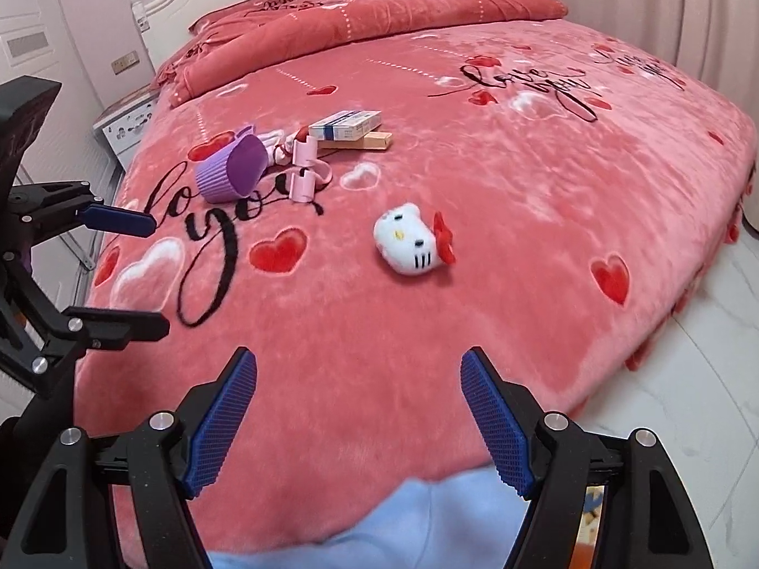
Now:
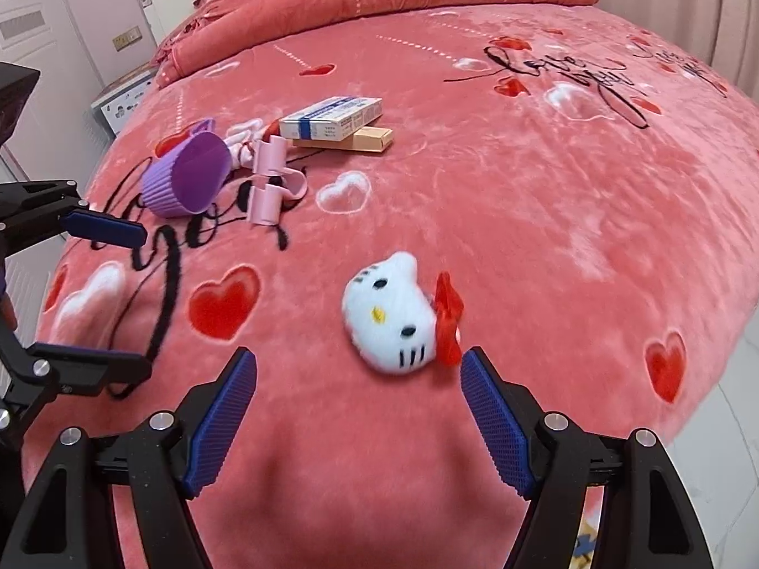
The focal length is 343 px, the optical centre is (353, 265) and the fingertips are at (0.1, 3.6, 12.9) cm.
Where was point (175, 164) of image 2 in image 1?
[228, 158]
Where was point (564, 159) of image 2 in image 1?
[522, 147]
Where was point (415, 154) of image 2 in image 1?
[410, 149]
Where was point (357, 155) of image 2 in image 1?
[367, 152]
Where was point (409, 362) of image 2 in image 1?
[421, 265]
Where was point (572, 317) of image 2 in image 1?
[529, 242]
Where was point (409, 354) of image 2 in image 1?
[421, 259]
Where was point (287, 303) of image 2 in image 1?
[330, 245]
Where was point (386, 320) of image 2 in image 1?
[404, 237]
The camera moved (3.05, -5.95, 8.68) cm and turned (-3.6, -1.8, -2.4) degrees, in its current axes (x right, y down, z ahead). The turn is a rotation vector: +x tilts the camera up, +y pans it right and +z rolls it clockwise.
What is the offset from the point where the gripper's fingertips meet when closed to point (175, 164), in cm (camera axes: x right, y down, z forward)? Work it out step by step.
In image 1: (228, 158)
Lens distortion: too large to triangulate
Depth ≈ 24.6 cm
Right of the camera ≈ -14.7 cm
Down from the camera ≈ -8.4 cm
Offset = (right, down, depth) - fingertips = (-14.7, -8.4, 24.6) - (0.1, 3.6, 12.9) = (-14.8, -12.0, 11.7) cm
Between the fingers? no
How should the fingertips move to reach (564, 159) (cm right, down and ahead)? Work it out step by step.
In image 1: (522, 147)
Lens distortion: too large to triangulate
Depth ≈ 25.0 cm
Right of the camera ≈ 18.6 cm
Down from the camera ≈ -9.4 cm
Offset = (right, down, depth) - fingertips = (18.6, -9.4, 25.0) - (0.1, 3.6, 12.9) = (18.5, -13.0, 12.1) cm
Between the fingers? no
